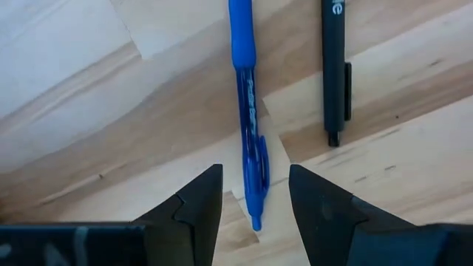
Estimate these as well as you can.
- the blue pen sideways distance from gripper: Left: 0.7 centimeters
- Vertical gripper aim correction toward the blue pen (wrist cam): Up
- the blue pen forward distance from tips along the gripper's axis: 2.5 centimeters
